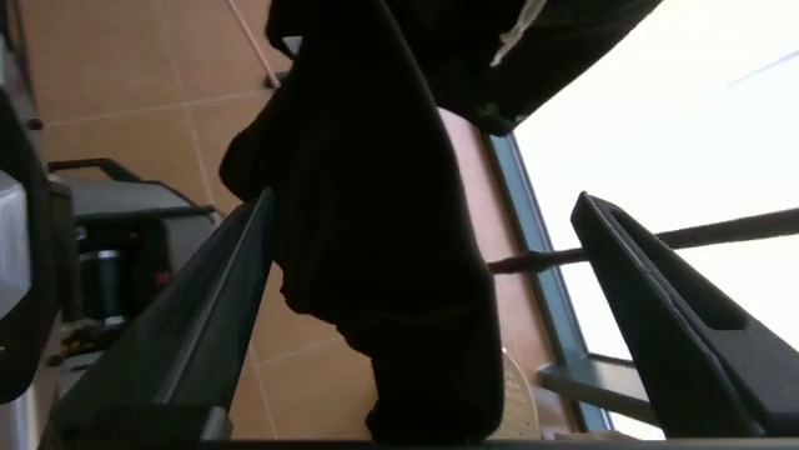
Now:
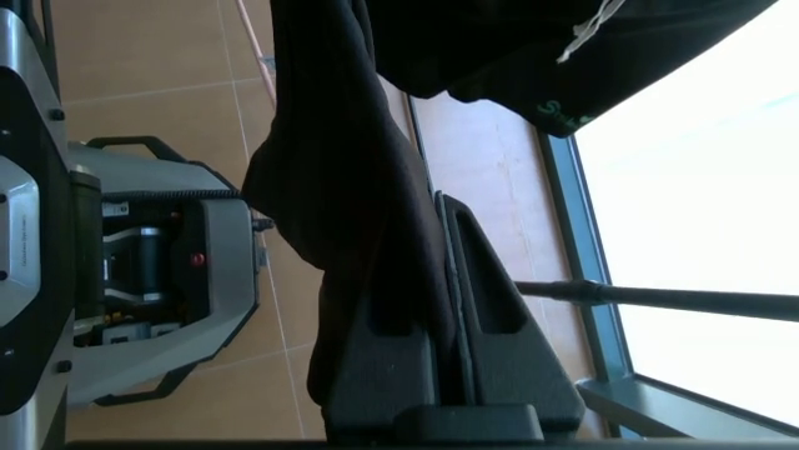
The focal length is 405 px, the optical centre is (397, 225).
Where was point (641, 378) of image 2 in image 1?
[595, 356]
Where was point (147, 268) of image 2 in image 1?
[107, 291]
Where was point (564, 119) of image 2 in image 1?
[502, 119]
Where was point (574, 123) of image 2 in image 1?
[511, 122]
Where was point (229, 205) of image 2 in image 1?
[190, 221]
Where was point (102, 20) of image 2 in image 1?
[42, 46]
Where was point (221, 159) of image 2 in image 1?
[178, 179]
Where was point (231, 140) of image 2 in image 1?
[187, 161]
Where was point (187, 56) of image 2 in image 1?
[136, 80]
